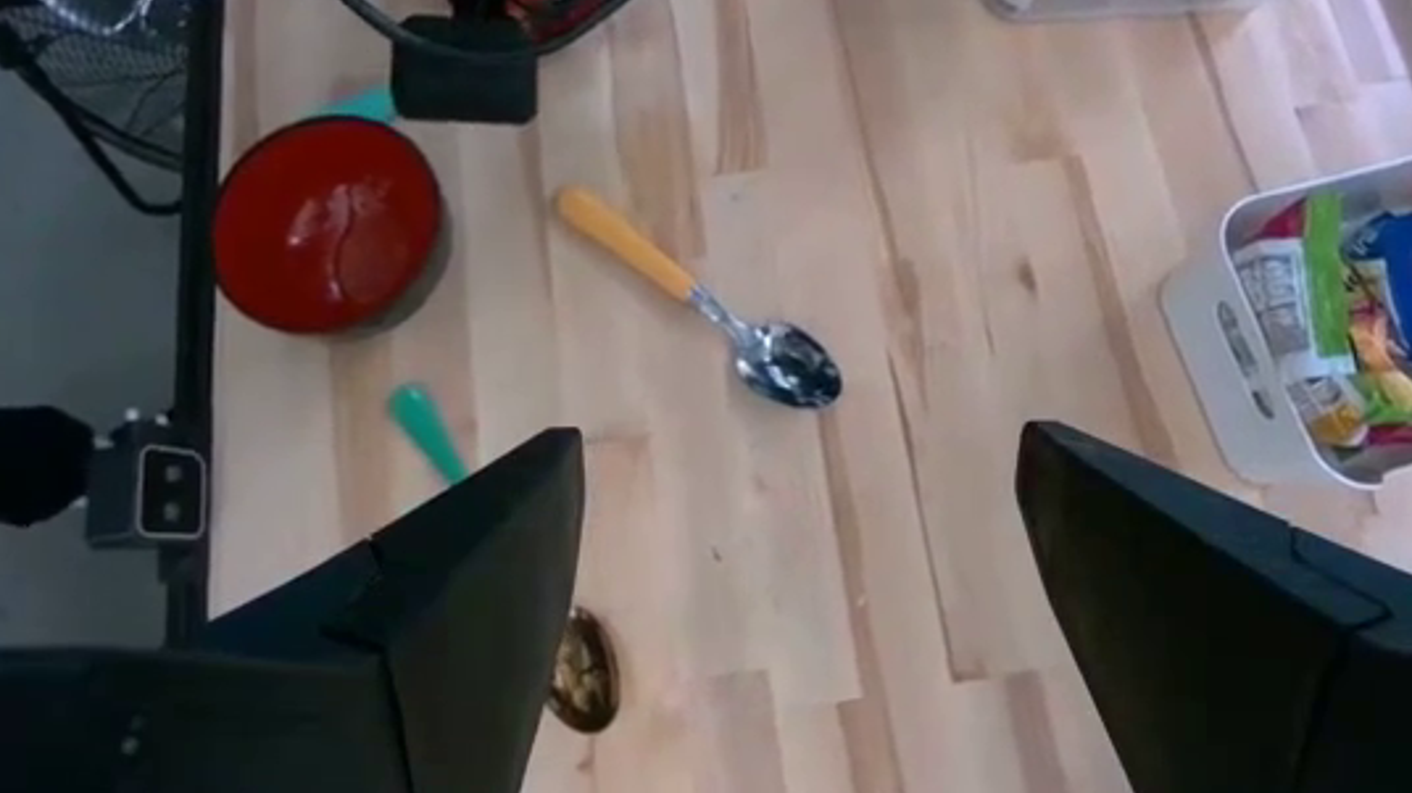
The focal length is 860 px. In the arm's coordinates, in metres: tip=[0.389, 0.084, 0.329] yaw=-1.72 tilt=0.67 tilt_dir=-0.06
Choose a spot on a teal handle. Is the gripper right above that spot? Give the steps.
Teal handle: pixel (412, 407)
Spot straight below the gripper: (806, 571)
Gap right in the picture: about -0.207 m
Gap up in the picture: about 0.082 m
Picture right, in the arm's axes = (cos(yaw), sin(yaw)) = (cos(-1.72), sin(-1.72)) = (-0.149, -0.989)
Picture up, in the arm's axes = (-sin(yaw), cos(yaw)) = (0.989, -0.149)
Move = gap right * picture right + gap up * picture up = -0.207 * (-0.149, -0.989) + 0.082 * (0.989, -0.149) = (0.112, 0.193) m
Goal = tip + move = (0.389, 0.084) + (0.112, 0.193) = (0.501, 0.277) m
Length of the move = sqrt(0.112^2 + 0.193^2) = 0.223 m
Lined up (within 0.02 m)? 0.223 >= 0.02, so no
